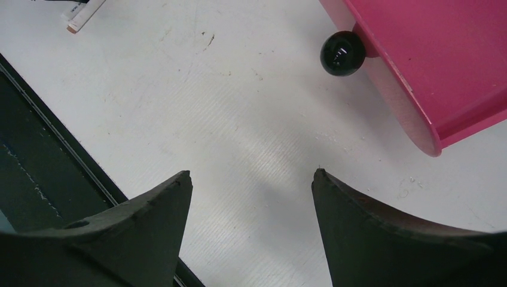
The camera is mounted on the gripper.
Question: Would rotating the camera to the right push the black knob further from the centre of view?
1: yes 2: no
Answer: 2

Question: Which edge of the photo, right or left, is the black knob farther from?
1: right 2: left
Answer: 2

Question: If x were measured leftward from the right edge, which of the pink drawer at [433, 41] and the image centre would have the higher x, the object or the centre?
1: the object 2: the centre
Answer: 2

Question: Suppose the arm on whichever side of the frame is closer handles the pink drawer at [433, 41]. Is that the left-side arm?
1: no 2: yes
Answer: 1

